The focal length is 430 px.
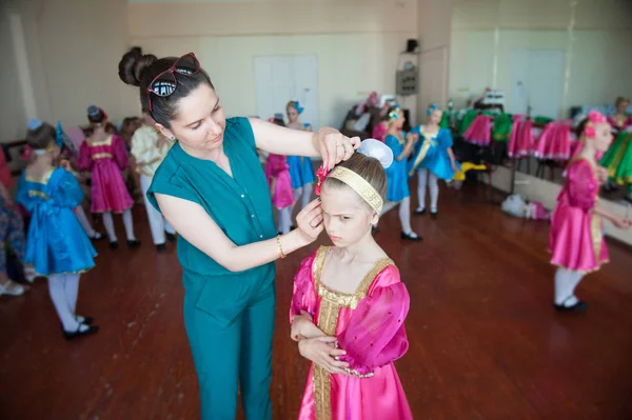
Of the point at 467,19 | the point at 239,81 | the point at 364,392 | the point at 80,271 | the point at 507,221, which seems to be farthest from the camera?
the point at 239,81

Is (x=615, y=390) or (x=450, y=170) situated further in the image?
(x=450, y=170)

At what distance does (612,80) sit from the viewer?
524 cm

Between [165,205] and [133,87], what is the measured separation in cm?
50

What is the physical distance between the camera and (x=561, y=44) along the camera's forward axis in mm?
6309

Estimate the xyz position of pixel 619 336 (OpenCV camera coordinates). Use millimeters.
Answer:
(1857, 772, 2645)

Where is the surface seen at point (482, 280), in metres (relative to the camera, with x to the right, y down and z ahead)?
(1.35, 0.57, 3.49)

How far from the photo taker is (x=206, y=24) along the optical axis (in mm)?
9273

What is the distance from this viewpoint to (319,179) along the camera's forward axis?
124 cm

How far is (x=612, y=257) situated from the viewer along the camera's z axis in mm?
3885

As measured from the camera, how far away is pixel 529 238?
439cm

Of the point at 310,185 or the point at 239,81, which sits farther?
the point at 239,81

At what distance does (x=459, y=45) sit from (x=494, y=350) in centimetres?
683

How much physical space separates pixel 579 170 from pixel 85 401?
3.10 m

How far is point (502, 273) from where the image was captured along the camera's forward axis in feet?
11.8

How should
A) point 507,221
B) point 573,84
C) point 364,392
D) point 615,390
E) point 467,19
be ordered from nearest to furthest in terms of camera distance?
1. point 364,392
2. point 615,390
3. point 507,221
4. point 573,84
5. point 467,19

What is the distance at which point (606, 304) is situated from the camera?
3.02m

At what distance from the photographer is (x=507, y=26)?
24.0 ft

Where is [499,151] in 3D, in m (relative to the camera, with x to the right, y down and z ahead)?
(2.53, -0.81, 5.95)

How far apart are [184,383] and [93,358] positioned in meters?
0.73

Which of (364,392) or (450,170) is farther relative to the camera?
(450,170)

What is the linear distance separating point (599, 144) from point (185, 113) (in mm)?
2501

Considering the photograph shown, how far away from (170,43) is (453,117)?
6145mm
